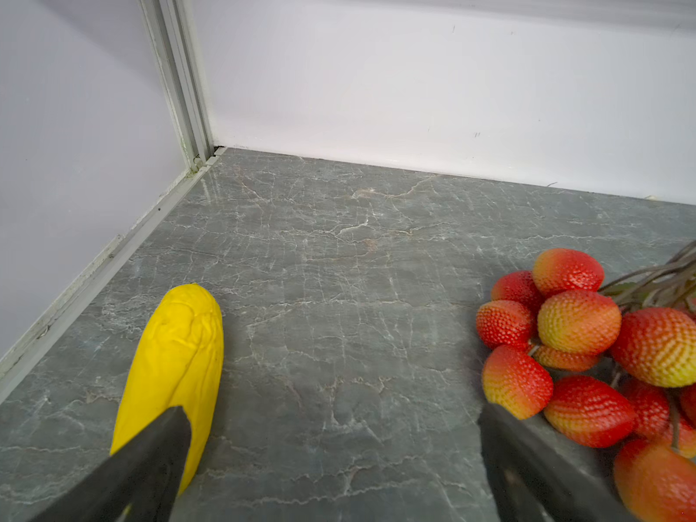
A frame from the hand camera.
estimated 3D distance, the spot at <178, 414> to the spot at <592, 403>: 214 mm
camera-to-spot at <434, 491> distance: 168 mm
the spot at <609, 121> depth estimate: 391 mm
the spot at <178, 414> range from camera: 87 mm
the spot at <312, 463> vs the spot at <513, 90> closest: the spot at <312, 463>
